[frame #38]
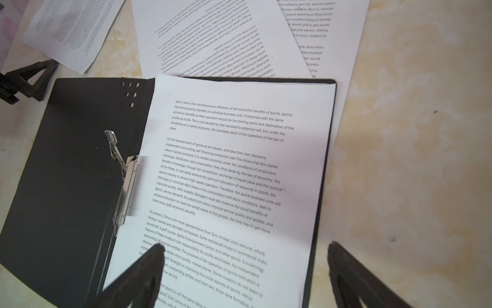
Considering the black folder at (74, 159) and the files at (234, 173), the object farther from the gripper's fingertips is the black folder.
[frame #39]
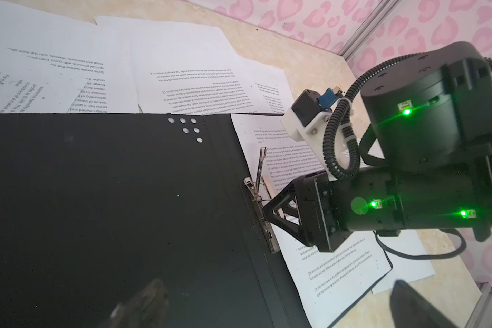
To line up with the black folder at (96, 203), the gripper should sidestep left.
